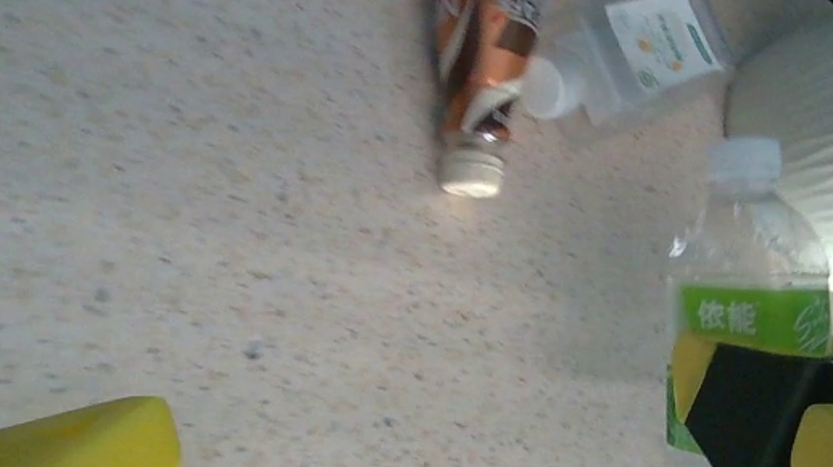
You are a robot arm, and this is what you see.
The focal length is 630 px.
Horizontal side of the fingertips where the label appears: right
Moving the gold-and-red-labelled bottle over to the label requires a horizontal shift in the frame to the right.
